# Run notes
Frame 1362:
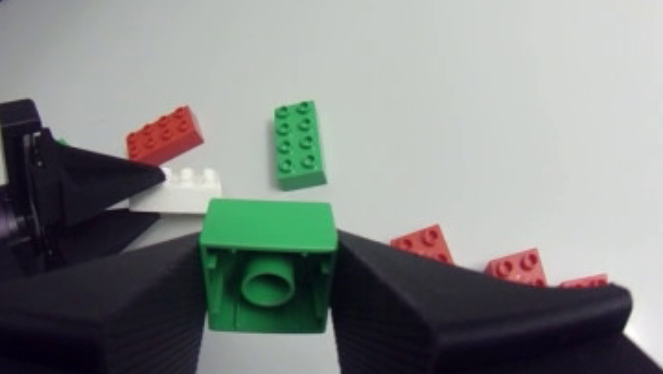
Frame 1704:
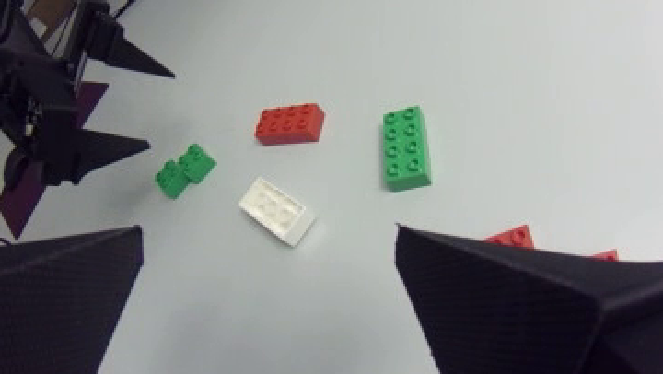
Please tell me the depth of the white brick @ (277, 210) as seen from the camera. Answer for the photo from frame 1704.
13.8 inches
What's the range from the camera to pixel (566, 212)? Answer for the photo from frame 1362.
9.9 inches
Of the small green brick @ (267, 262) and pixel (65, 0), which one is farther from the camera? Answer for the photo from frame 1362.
pixel (65, 0)
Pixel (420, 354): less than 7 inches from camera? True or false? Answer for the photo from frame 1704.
false
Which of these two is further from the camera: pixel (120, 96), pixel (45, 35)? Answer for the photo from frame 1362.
pixel (45, 35)
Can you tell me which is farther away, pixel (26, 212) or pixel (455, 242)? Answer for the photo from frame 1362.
pixel (455, 242)
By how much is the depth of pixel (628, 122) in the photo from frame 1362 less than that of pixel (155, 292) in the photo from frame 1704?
4.7 inches
